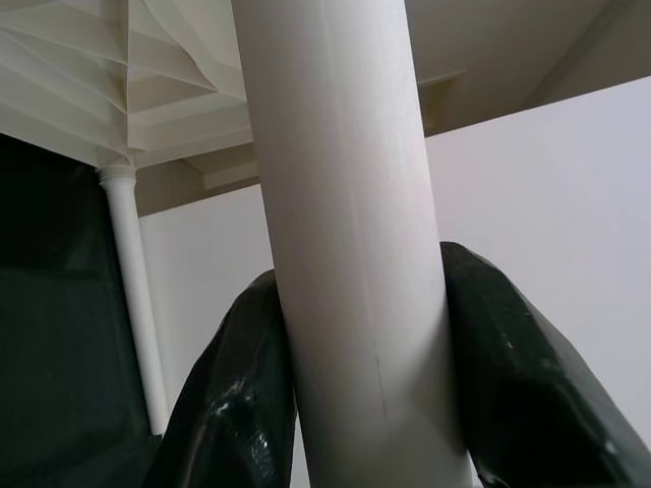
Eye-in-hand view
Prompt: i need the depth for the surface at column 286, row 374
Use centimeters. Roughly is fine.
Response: 7 cm from the camera.

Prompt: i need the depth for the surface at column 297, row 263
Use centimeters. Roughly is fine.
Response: 7 cm from the camera.

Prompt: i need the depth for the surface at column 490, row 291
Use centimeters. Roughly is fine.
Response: 7 cm from the camera.

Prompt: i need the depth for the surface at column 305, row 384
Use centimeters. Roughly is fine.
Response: 7 cm from the camera.

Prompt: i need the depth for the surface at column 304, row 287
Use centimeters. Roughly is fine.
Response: 7 cm from the camera.

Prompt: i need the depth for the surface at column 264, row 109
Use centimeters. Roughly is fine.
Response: 7 cm from the camera.

